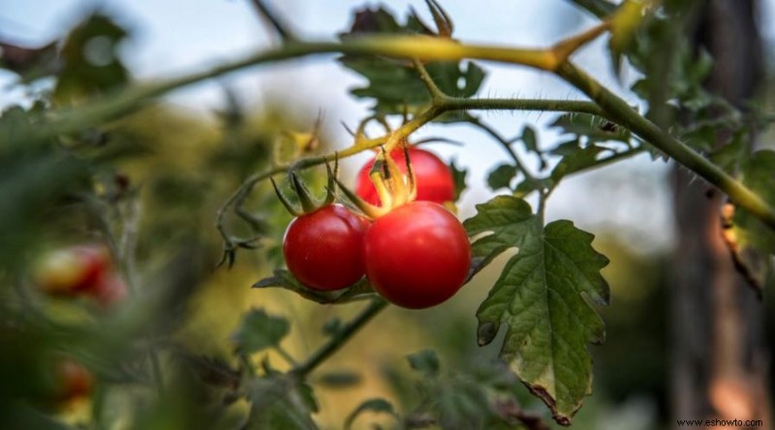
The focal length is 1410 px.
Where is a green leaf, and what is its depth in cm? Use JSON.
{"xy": [542, 300], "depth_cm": 38.9}
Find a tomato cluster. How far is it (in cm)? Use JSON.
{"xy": [386, 243], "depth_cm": 35.7}
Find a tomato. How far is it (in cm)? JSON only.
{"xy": [417, 255], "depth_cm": 35.3}
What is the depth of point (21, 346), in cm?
22.7
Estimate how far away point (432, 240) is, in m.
0.355
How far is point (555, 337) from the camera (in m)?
0.387
